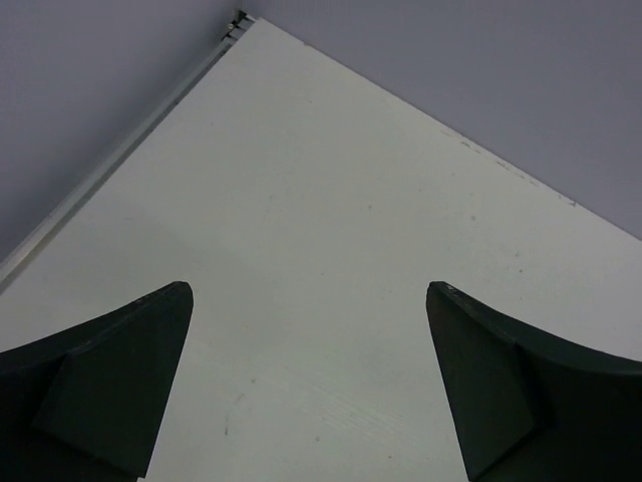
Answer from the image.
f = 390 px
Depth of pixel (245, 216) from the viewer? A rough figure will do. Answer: The camera is 0.50m from pixel (245, 216).
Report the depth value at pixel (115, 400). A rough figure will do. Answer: The depth is 0.10m.
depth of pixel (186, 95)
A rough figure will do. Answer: Pixel (186, 95) sits about 0.55m away.
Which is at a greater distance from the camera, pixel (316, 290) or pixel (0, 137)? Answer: Pixel (316, 290) is more distant.
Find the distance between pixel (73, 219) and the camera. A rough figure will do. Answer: Roughly 0.44m from the viewpoint.
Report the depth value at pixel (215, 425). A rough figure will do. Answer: 0.40m.
